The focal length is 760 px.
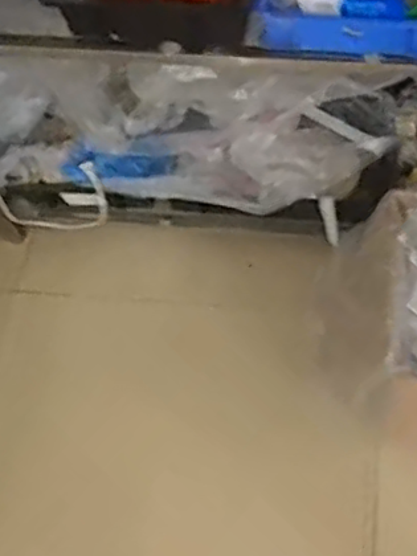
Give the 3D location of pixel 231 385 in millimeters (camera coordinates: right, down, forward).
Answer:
(43, 184, 1384)

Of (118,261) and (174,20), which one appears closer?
(174,20)

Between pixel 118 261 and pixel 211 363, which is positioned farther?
pixel 118 261

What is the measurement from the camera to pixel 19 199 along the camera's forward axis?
1550 mm

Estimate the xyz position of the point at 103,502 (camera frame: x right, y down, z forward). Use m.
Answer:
(-0.169, 0.367, 1.362)

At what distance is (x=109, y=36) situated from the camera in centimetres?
112.5

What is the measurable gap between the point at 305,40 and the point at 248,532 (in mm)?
835

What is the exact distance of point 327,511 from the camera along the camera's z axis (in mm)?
1369

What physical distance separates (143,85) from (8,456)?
0.690m

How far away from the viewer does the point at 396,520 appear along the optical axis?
134.6cm

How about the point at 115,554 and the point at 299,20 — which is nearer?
the point at 299,20

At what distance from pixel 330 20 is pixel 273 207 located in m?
0.461

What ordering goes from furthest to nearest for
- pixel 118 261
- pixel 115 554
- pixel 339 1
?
pixel 118 261, pixel 115 554, pixel 339 1

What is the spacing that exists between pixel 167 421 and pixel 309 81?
0.654 m

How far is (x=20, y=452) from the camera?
1.403 m

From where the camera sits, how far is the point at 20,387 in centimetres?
174.1

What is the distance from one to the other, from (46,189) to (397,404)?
30.61 inches

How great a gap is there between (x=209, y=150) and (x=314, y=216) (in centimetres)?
23.8

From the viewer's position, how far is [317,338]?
1357 mm

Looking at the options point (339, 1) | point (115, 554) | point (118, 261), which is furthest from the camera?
point (118, 261)

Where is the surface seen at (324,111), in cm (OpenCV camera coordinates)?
(22.1, -31.6, 140.9)

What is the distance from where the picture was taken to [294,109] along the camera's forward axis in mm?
1409

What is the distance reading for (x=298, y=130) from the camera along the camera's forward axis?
1.435 metres
